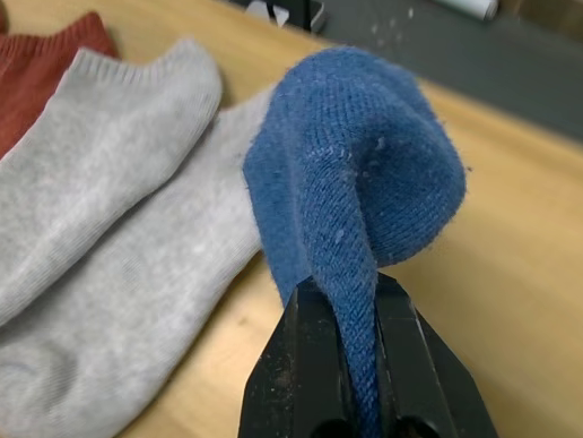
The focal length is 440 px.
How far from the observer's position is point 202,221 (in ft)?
0.663

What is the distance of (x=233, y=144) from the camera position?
0.707 feet

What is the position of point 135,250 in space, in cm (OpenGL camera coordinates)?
(-7.1, -1.5, -20.3)

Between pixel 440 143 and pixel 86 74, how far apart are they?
0.227m

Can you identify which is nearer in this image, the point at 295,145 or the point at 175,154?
the point at 295,145

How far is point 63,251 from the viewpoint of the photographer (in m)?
0.206

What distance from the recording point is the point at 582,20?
838 mm

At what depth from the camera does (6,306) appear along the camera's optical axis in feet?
0.655

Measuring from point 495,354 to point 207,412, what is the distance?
0.115 meters

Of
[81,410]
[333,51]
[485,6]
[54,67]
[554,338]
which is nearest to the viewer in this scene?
[333,51]

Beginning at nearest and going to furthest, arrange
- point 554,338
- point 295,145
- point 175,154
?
point 295,145 < point 554,338 < point 175,154

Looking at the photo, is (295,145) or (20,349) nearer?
(295,145)

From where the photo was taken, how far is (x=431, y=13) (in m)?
0.968

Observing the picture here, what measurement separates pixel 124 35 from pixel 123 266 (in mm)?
148

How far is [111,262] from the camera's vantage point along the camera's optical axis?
0.203 metres

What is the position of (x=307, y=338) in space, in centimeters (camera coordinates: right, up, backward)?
(0.3, -1.9, -6.9)

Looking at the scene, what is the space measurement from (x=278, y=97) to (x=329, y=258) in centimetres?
4.6

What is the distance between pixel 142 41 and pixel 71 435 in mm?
209

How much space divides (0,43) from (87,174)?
13.9 cm

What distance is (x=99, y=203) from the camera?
21.2 cm

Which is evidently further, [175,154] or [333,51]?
[175,154]

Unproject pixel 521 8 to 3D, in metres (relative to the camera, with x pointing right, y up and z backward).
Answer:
(0.471, 0.430, -0.898)

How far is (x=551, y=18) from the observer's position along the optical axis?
0.874 meters
